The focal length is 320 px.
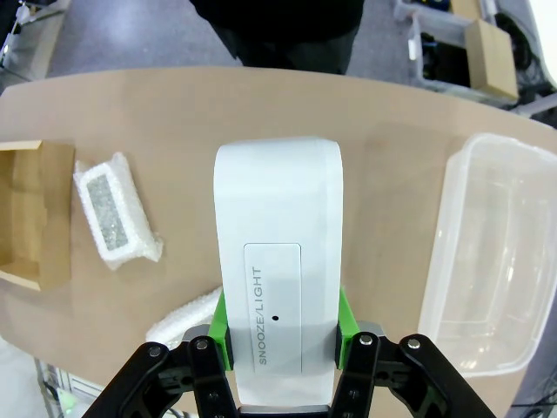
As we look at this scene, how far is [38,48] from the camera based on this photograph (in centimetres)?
139.3

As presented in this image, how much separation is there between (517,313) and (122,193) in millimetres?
649

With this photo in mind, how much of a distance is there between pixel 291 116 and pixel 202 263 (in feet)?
0.839

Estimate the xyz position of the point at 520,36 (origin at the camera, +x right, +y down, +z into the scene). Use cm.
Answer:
(131.8, -98.3, 116.3)

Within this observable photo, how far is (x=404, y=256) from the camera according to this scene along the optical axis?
17.71 inches

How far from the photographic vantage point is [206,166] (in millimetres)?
460

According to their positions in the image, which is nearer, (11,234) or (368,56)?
(11,234)

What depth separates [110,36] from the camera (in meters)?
1.361

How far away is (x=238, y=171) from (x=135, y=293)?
1.493 ft

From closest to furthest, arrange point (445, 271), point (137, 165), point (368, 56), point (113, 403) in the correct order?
1. point (113, 403)
2. point (445, 271)
3. point (137, 165)
4. point (368, 56)

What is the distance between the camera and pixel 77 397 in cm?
65.3

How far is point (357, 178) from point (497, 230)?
0.844 feet

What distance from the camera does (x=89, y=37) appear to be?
1.370m

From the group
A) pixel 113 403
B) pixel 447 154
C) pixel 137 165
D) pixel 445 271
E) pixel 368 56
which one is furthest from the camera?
pixel 368 56

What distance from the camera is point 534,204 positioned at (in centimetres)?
40.1

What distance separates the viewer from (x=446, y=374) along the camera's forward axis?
91mm

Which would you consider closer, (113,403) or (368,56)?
(113,403)

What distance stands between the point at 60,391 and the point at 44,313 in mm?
379

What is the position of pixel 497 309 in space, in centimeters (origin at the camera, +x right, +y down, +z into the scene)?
(37.8, 16.2, 44.2)

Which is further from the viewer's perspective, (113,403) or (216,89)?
(216,89)

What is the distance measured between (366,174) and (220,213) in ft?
1.202

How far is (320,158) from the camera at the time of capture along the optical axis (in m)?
0.114

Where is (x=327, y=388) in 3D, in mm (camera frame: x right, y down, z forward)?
(24, 86, 140)
